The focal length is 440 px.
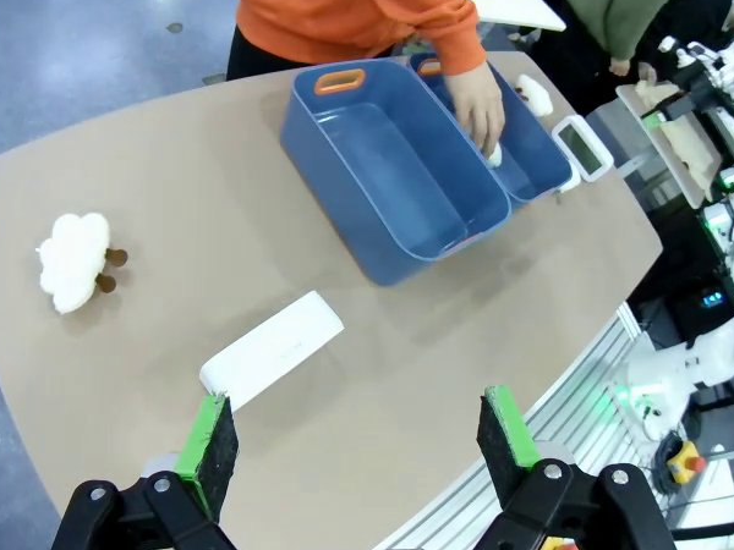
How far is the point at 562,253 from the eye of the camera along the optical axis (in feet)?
2.327

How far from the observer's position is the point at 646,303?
211.7cm

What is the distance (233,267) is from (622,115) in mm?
2900

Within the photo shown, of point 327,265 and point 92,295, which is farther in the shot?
point 327,265

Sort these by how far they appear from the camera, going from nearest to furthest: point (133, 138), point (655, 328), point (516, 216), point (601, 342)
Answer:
point (133, 138) < point (516, 216) < point (601, 342) < point (655, 328)

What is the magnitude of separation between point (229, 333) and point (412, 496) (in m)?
0.267

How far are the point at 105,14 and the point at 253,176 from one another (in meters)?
1.961

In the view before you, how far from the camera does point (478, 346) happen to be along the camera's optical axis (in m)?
0.561

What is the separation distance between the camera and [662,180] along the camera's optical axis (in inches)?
89.08

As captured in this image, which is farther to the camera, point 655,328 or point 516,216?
point 655,328

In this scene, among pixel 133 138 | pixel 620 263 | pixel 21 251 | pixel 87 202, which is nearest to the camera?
pixel 21 251

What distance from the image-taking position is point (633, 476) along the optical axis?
0.282 ft

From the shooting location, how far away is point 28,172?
40.4cm

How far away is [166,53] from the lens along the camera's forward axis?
1.679m

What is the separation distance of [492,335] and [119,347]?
0.454m

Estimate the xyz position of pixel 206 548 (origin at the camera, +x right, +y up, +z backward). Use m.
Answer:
(-0.031, -0.053, -0.071)

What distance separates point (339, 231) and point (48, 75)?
1.769m

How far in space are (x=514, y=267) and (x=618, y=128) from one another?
8.303 ft

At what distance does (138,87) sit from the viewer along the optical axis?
61.31 inches

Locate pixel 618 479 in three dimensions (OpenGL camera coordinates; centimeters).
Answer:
(6.1, -4.9, -8.7)

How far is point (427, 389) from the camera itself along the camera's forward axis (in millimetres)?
506

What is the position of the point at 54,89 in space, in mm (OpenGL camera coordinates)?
(-1278, 773, -1387)

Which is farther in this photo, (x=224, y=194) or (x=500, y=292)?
(x=500, y=292)
